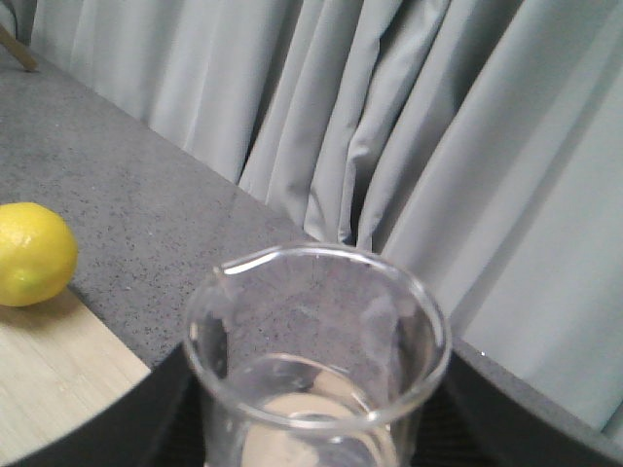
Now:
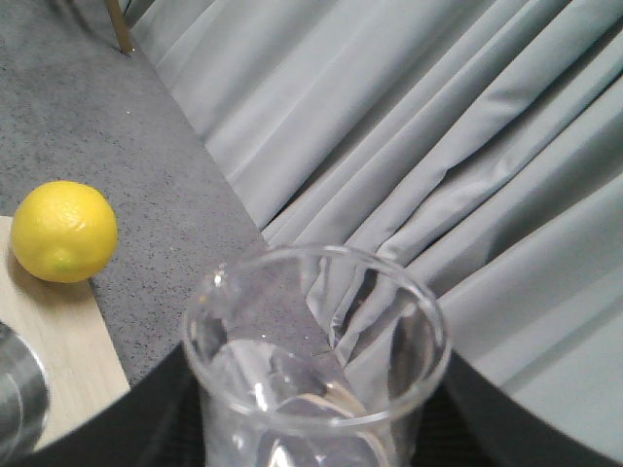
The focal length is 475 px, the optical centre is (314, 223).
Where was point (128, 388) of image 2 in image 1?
[148, 369]
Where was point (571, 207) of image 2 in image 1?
[515, 19]
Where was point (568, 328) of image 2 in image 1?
[557, 141]
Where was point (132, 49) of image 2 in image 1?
[37, 64]
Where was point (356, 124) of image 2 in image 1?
[278, 36]
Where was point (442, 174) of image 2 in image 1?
[377, 44]
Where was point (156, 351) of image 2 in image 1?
[169, 330]
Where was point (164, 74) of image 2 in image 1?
[79, 75]
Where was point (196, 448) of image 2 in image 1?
on the gripper
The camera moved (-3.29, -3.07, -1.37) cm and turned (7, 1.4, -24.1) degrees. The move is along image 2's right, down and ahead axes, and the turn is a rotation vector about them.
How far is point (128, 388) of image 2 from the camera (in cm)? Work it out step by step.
Match in image 1: (148, 369)
Lens distortion: small
Corrected for the turn = (148, 369) rotated by (-7, -1.4, 24.1) degrees = (69, 347)
Parallax in x = 69 − 128 = -59 px
Pixels from centre = 69 − 314 = -245 px
Depth = (focal length × move right − pixels from centre × move ahead) ÷ parallax = (475 × (-3.29) − (-245) × (-1.37)) ÷ (-59) = (-1562.75 − 335.65) ÷ (-59) = -1898.4 ÷ (-59) = 32.2 cm
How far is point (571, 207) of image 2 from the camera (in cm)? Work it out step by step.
Match in image 1: (515, 19)
Lens distortion: small
Corrected for the turn = (515, 19) rotated by (-7, -1.4, 24.1) degrees = (547, 176)
Parallax in y = 176 − 207 = -31 px
Pixels from centre = 176 − 223 = -47 px
Depth = (focal length × move down − pixels from centre × move ahead) ÷ parallax = (475 × (-3.07) − (-47) × (-1.37)) ÷ (-31) = (-1458.25 − 64.39) ÷ (-31) = -1522.64 ÷ (-31) = 49.1 cm
